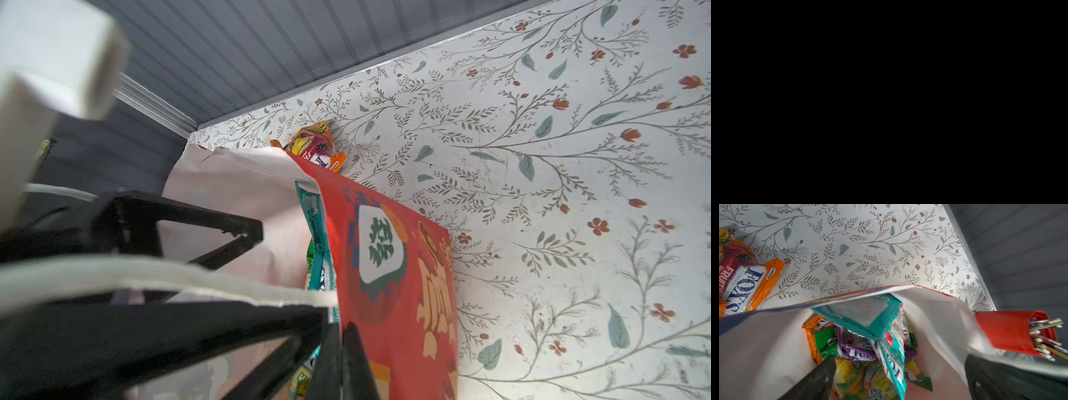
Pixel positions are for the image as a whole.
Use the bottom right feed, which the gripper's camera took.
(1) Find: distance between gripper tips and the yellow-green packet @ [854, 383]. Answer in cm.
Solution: 14
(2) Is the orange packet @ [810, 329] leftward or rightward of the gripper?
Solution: left
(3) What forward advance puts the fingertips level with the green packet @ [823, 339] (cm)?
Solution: 8
